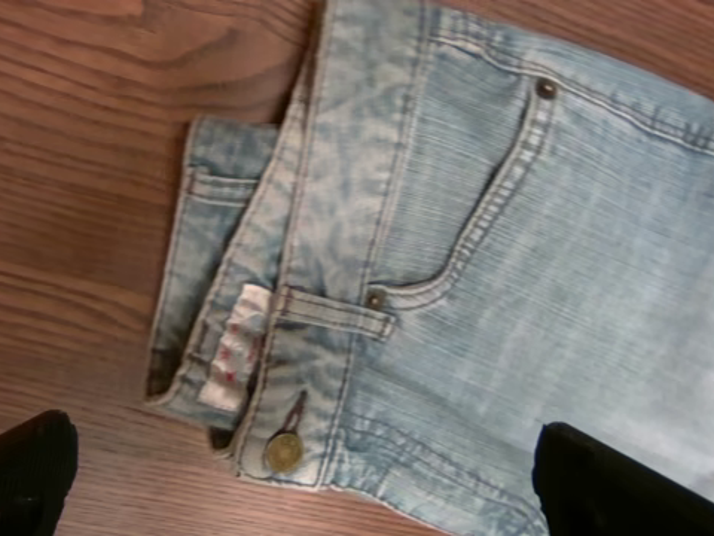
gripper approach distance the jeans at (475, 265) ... 0.143 m
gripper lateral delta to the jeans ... right by 0.082 m
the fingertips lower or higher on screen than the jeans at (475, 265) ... lower
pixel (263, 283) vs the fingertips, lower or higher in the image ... higher
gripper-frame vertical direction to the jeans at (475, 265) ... down
